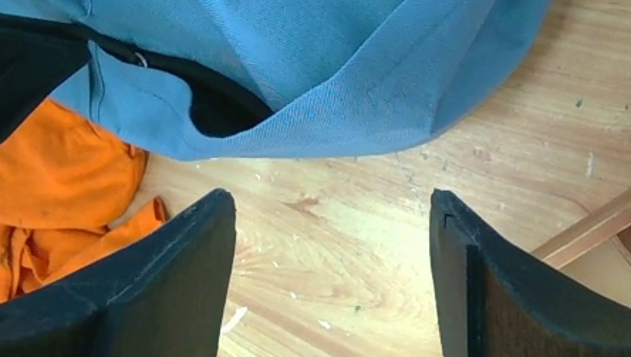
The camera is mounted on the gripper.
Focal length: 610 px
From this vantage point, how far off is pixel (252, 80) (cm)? Roughly 27.7 centimetres
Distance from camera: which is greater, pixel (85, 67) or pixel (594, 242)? Pixel (85, 67)
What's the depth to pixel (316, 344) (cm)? Roughly 37.4 centimetres
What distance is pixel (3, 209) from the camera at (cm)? Roughly 46.6 centimetres
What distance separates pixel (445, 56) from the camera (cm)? Roughly 21.9 centimetres
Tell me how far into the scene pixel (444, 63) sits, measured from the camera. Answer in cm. Roughly 22.0 centimetres
